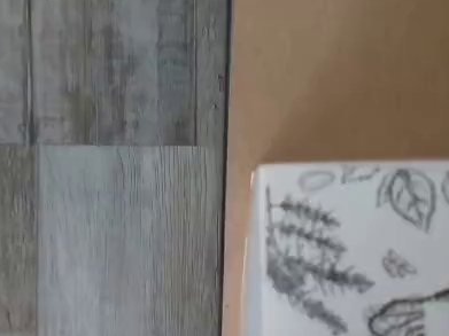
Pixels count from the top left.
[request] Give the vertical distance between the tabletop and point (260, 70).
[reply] approx. 0cm
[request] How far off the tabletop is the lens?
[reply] approx. 29cm
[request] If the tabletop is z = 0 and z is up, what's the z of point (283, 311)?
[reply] approx. 18cm
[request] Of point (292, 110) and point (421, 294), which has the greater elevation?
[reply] point (421, 294)
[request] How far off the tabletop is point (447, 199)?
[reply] approx. 18cm
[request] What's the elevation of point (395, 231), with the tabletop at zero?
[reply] approx. 18cm
